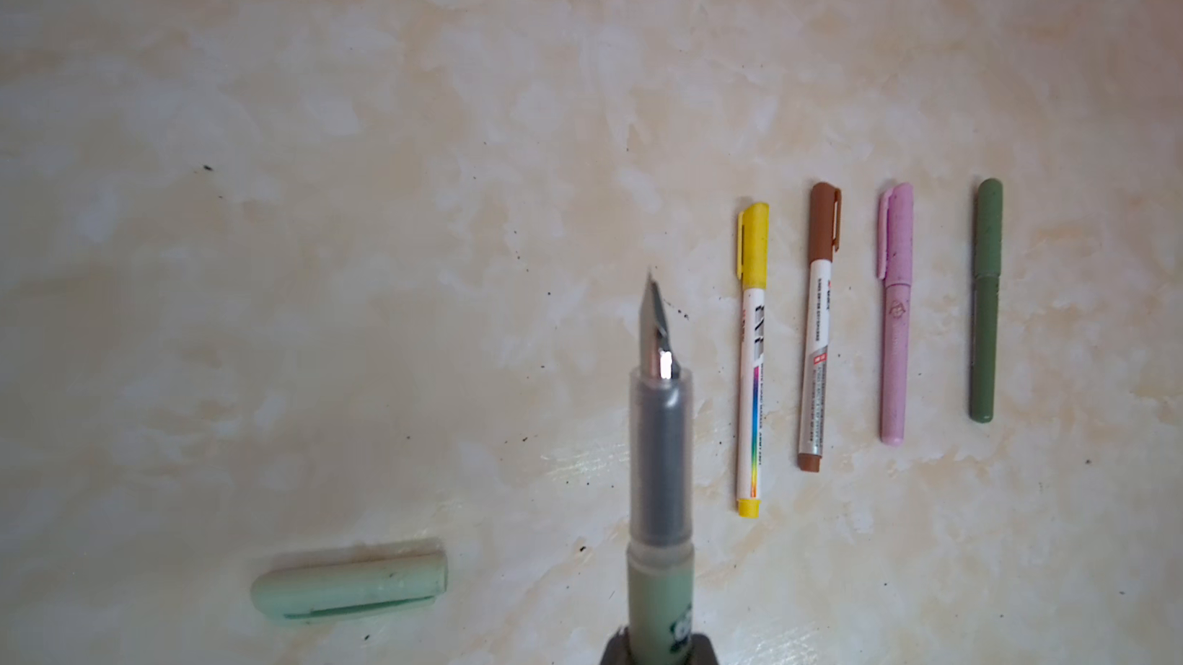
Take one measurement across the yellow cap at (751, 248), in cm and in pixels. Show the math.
Real size ≈ 3.9 cm
Opposite edges: (750, 287), (753, 204)
Apparent size = √((753 - 750)² + (287 - 204)²) = 83 px
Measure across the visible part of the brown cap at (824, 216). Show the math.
Real size ≈ 3.9 cm
Opposite edges: (823, 259), (826, 183)
Apparent size = √((826 - 823)² + (259 - 183)²) = 76 px
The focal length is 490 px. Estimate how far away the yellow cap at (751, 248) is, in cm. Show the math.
Depth = focal length · real size / apparent size = 490 · 3.9 / 83 = 23.0 cm
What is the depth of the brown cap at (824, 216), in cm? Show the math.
Depth = focal length · real size / apparent size = 490 · 3.9 / 76 = 25.1 cm
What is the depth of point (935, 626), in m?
0.25
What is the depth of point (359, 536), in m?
0.18
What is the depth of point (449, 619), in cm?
18.1
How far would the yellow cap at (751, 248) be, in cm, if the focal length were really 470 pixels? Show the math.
Depth = focal length · real size / apparent size = 470 · 3.9 / 83 = 22.1 cm
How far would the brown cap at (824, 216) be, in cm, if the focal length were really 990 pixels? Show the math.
Depth = focal length · real size / apparent size = 990 · 3.9 / 76 = 50.8 cm
